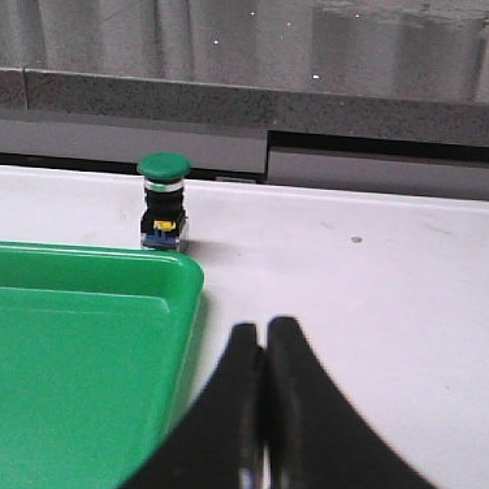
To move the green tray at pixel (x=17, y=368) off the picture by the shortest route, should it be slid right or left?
left
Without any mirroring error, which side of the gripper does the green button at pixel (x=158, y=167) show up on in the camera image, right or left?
left
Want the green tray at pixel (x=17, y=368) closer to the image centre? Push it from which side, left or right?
left
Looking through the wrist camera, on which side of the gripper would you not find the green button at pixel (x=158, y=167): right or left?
right
